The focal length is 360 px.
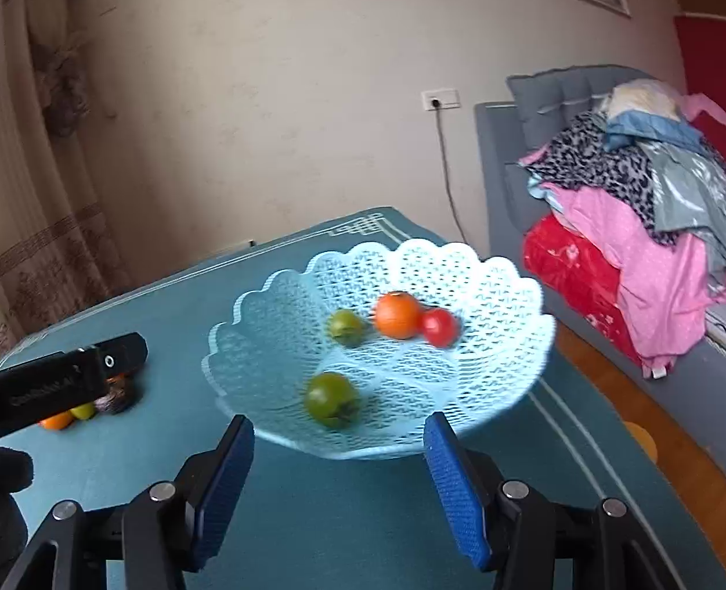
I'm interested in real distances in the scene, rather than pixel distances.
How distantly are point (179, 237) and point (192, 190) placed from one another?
209 mm

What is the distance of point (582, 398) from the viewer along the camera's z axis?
194mm

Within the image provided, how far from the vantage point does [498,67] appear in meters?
1.421

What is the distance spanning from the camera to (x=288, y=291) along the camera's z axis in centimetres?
29.2

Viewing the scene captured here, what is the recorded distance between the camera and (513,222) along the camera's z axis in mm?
1513

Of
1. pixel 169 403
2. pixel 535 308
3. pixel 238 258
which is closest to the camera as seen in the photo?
pixel 535 308

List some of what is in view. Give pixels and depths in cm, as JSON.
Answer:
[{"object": "light blue lattice basket", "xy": [488, 294], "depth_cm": 25.6}, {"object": "small red fruit", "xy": [440, 326], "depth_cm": 25.0}]

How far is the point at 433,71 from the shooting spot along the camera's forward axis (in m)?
1.365

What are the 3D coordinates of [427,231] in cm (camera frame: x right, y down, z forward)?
(8.3, -8.2, 45.0)

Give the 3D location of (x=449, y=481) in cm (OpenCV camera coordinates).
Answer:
(2.4, 5.0, 8.6)

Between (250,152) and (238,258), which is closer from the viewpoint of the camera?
(238,258)

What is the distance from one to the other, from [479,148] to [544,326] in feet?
5.329

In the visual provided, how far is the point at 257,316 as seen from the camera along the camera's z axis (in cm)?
26.6

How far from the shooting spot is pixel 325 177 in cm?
144.9

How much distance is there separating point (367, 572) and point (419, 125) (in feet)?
5.316

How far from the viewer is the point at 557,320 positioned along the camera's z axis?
53.02 inches

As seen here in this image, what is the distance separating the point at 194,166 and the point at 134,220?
0.350 meters

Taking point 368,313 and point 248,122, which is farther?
point 248,122
